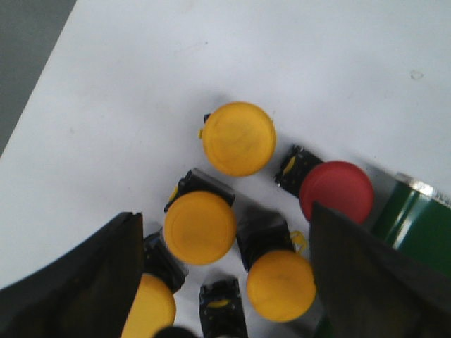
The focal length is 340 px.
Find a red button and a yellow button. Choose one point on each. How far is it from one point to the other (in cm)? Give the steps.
Red button: pixel (337, 184), depth ≈ 18.1 cm
Yellow button: pixel (238, 134), depth ≈ 17.7 cm
Difference across the image ≈ 5.8 cm
Depth difference = 18.1 - 17.7 = 0.4 cm
Straight-line distance = sqrt(difference across the image^2 + depth difference^2) = sqrt(5.8^2 + 0.4^2) = 5.8 cm
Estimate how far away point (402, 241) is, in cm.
19.1
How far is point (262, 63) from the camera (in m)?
0.25
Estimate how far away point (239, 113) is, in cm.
17.6
